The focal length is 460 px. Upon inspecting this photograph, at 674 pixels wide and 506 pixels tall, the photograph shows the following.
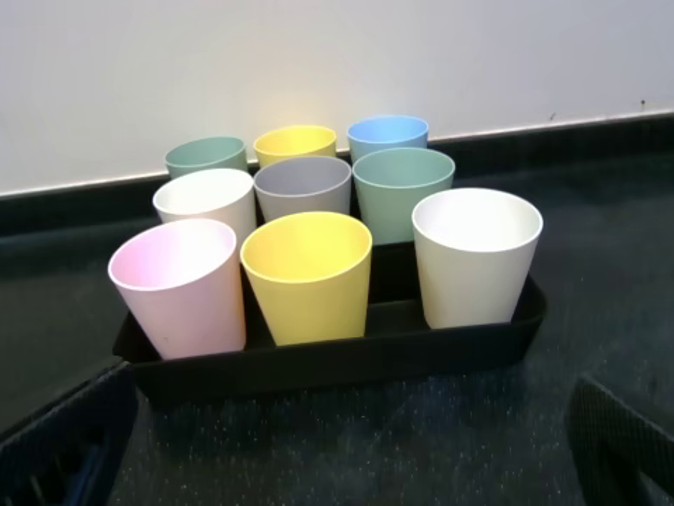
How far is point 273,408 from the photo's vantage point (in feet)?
0.898

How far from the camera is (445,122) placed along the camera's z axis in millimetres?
491

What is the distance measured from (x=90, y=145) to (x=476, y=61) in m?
0.401

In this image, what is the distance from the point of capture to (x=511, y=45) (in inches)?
18.04

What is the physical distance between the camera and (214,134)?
466 millimetres

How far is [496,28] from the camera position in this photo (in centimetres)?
45.0

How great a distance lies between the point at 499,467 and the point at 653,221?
0.307 meters

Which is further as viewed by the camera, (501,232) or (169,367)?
(501,232)

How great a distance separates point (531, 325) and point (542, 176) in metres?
0.301

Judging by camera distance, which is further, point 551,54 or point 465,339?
point 551,54

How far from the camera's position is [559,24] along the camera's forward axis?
453mm

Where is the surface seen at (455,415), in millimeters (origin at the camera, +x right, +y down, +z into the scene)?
(67, 92, 259)

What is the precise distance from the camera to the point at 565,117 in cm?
50.0

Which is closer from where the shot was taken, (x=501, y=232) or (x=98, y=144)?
(x=501, y=232)

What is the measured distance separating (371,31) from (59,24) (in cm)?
28.5

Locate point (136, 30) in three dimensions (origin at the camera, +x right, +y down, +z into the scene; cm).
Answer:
(-18.3, -20.4, 41.1)

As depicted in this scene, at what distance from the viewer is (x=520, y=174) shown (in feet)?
1.676

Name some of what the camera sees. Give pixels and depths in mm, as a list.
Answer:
- black tray (350,359): 268 mm
